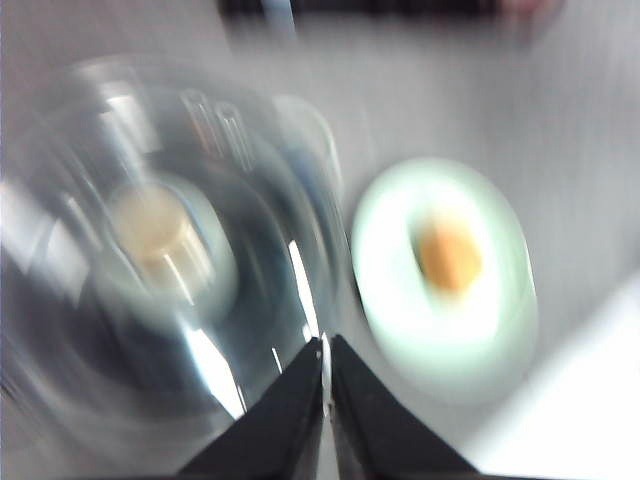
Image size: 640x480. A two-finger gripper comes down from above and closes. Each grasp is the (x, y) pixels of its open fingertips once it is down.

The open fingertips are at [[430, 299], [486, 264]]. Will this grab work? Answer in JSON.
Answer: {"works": true}

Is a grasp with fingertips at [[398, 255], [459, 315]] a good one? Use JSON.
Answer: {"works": false, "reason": "slips"}

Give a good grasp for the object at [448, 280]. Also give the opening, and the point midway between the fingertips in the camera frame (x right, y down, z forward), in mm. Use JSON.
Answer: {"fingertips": [[421, 233], [478, 291]], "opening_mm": 89, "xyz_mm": [128, 25, 496]}

